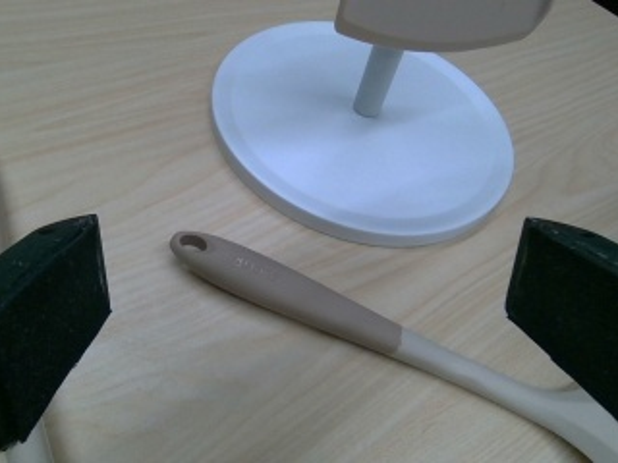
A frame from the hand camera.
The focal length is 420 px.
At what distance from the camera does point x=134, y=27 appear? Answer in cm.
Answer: 31.0cm
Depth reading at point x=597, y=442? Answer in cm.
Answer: 19.2cm
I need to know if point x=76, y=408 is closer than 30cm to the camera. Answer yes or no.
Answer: Yes
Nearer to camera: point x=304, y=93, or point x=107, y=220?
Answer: Point x=107, y=220
